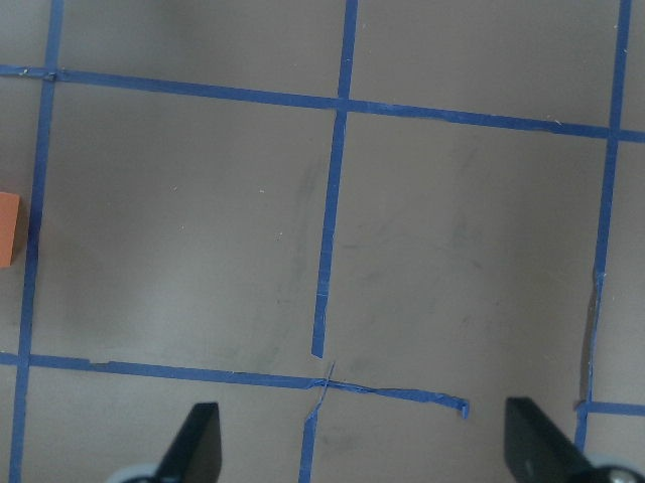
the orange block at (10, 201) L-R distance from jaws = left 26.7 cm
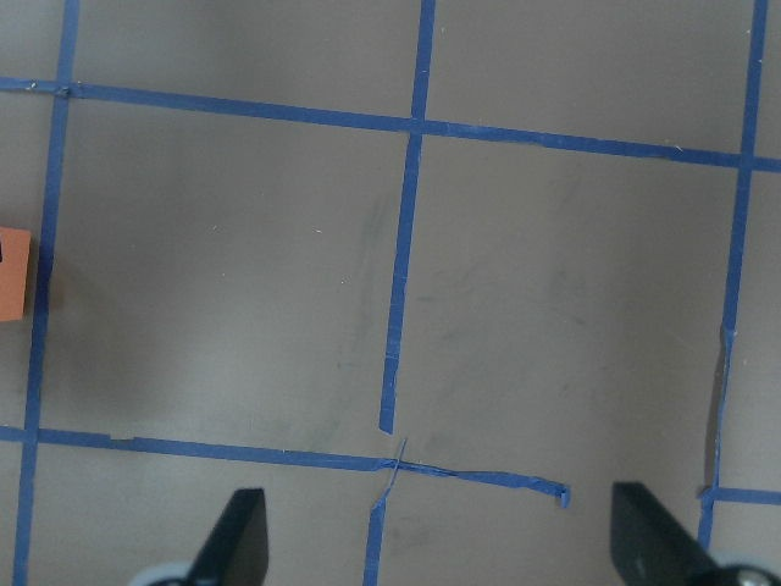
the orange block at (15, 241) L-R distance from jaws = left 26.5 cm
